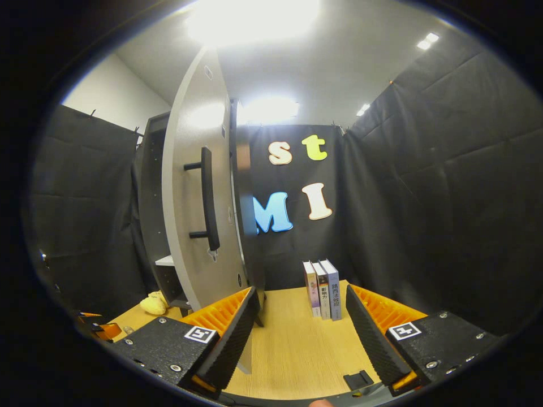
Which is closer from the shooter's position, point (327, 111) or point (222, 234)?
point (222, 234)

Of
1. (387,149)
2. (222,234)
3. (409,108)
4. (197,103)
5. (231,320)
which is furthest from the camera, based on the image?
(387,149)

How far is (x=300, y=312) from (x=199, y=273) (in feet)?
2.01

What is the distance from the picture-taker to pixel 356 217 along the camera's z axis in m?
1.08

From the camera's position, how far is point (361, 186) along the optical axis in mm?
1114

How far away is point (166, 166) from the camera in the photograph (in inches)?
6.58

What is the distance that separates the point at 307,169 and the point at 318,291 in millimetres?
999

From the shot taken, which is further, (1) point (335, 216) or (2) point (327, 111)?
(2) point (327, 111)

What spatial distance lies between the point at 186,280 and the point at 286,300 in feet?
2.39

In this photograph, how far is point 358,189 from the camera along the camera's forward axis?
3.707 ft

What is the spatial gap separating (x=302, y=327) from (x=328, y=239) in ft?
2.38

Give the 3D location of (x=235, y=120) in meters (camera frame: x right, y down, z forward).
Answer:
(-0.128, -0.307, 0.528)

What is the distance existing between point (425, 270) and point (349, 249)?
607 mm

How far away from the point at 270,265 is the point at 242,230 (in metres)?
0.71

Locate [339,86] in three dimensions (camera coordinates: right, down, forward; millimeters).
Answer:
(959, -2108, 2113)

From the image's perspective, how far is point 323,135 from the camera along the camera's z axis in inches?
55.04

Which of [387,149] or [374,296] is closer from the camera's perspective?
[374,296]

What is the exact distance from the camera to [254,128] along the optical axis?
4.617ft

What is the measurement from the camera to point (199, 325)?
80mm

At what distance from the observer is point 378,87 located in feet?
6.31

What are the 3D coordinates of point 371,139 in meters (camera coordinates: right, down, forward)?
(0.621, -0.475, 0.946)

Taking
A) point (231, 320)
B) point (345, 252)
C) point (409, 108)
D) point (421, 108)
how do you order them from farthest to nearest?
1. point (345, 252)
2. point (409, 108)
3. point (421, 108)
4. point (231, 320)

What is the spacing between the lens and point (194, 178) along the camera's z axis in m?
0.24
